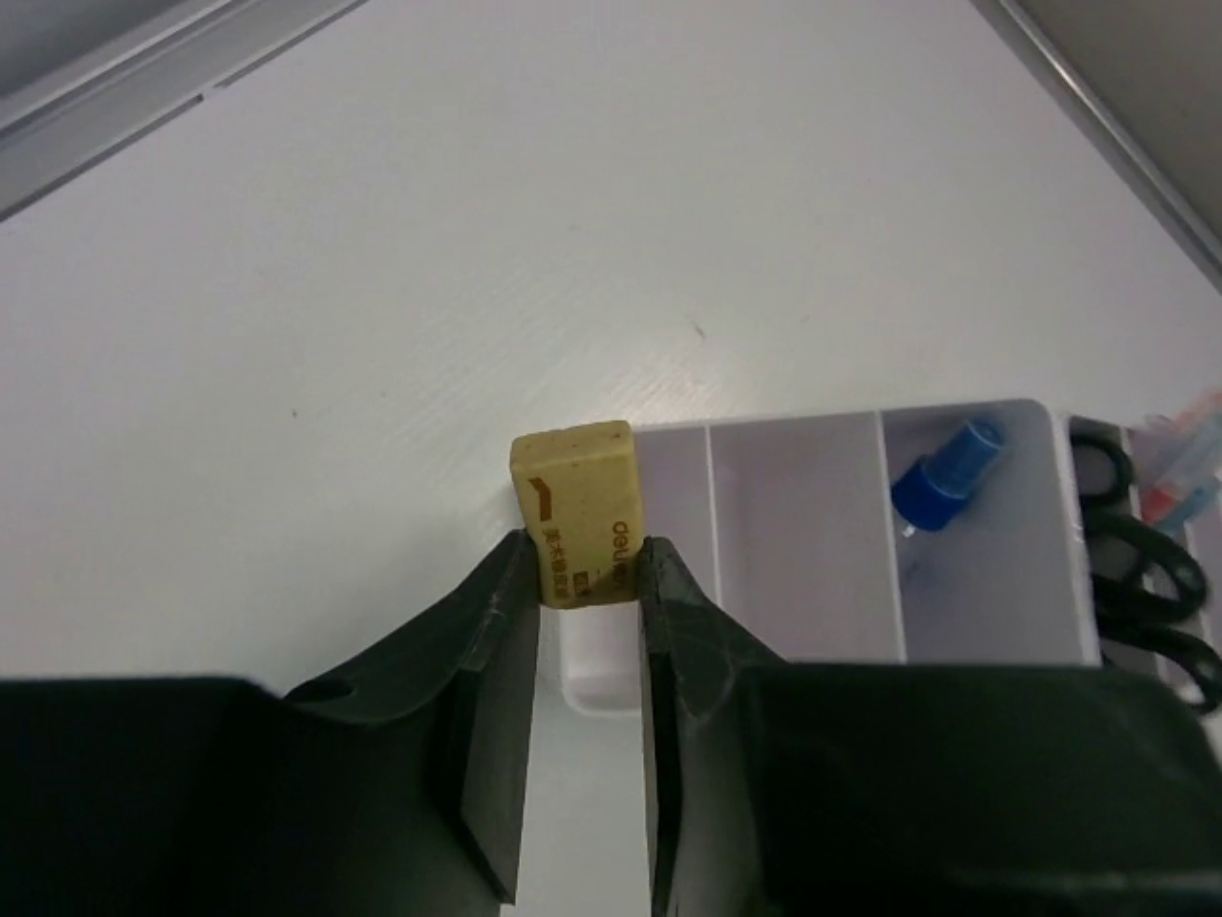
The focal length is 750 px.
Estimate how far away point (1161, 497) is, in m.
0.265
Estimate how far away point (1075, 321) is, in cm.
40.5
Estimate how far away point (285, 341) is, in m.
0.301
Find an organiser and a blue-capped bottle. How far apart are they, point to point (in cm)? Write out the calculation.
Organiser: at (774, 507), depth ~ 24.6 cm
Blue-capped bottle: at (940, 486), depth ~ 24.7 cm
Difference in the image plane ~ 5.6 cm
Depth difference = 24.7 - 24.6 = 0.1 cm
Total distance = sqrt(difference in the image plane**2 + depth difference**2) = sqrt(5.6**2 + 0.1**2) = 5.6 cm
